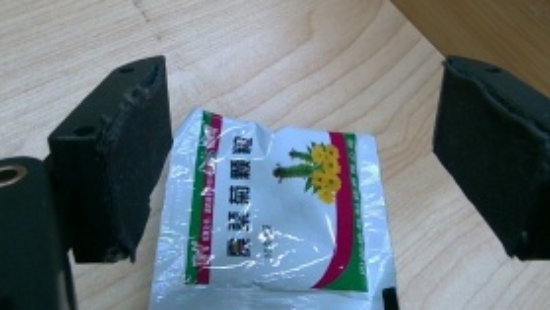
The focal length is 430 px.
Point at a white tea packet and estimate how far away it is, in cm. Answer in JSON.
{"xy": [282, 224], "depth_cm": 14.3}
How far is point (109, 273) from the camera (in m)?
0.135
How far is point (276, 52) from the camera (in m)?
0.191
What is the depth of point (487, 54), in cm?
19.1
